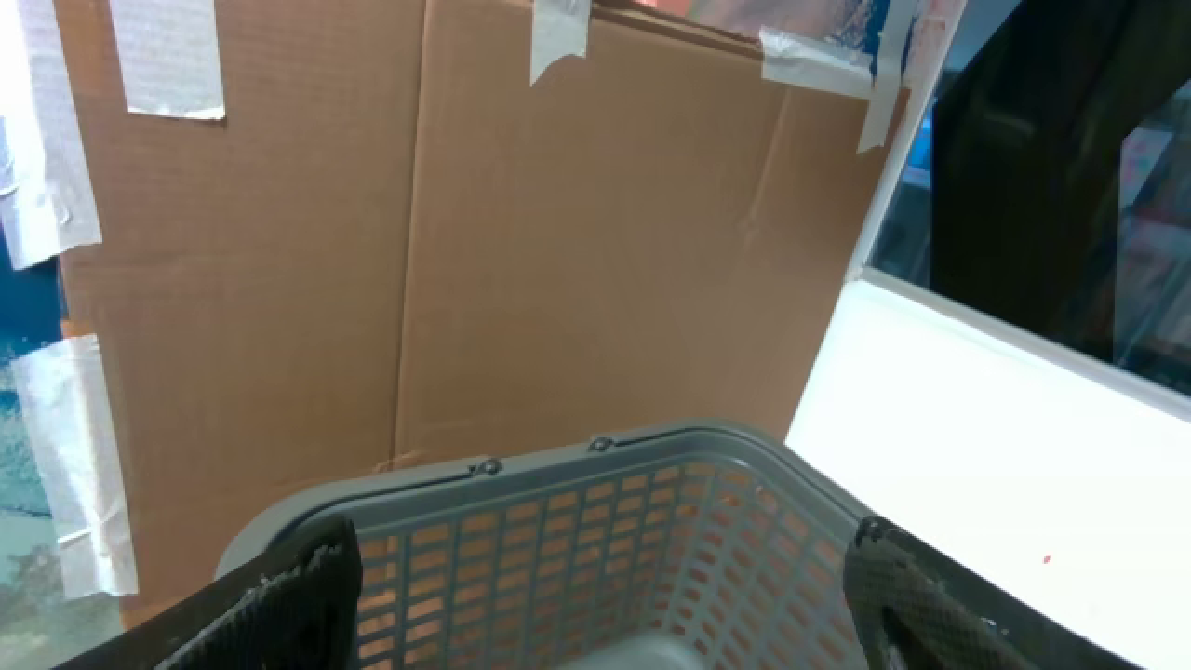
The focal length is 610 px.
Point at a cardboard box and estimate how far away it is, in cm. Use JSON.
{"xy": [443, 263], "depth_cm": 48.2}
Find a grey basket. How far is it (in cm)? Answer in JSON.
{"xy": [635, 549], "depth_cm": 53.6}
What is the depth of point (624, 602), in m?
0.555
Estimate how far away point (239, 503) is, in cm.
47.7
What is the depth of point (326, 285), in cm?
43.9
